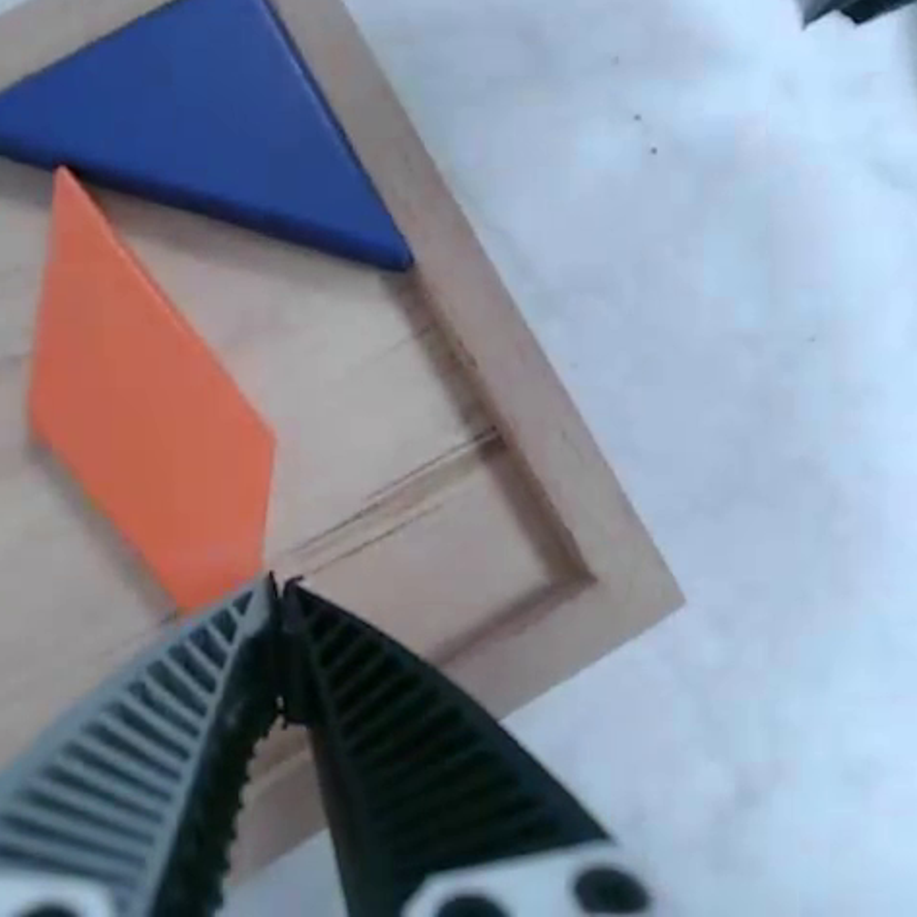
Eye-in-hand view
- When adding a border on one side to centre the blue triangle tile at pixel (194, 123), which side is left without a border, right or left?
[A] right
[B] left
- A
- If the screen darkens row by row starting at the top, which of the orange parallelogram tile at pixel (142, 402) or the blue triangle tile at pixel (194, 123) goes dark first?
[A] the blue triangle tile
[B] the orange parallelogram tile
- A
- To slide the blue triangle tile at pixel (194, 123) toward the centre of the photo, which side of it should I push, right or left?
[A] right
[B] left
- B
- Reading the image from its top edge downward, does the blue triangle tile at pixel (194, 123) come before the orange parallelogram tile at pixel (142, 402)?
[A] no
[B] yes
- B
